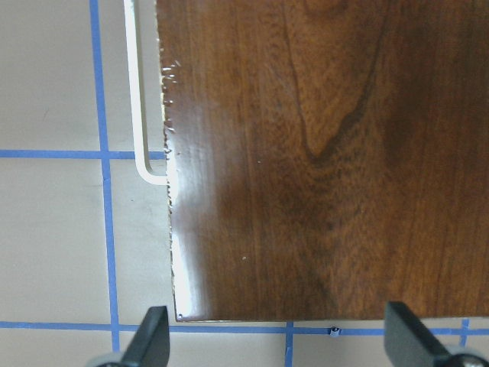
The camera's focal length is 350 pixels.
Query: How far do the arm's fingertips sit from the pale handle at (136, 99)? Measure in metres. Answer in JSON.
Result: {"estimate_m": 0.201}
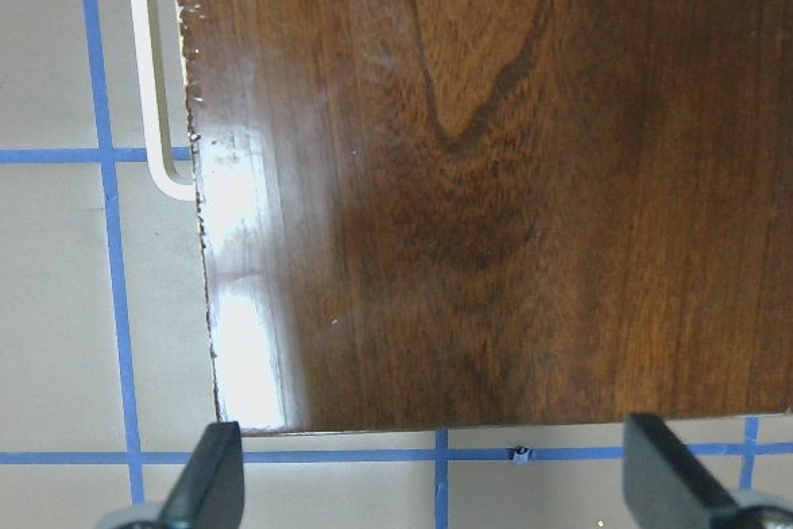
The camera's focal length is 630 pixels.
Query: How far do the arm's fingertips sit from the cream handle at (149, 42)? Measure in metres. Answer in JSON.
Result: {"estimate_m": 0.212}
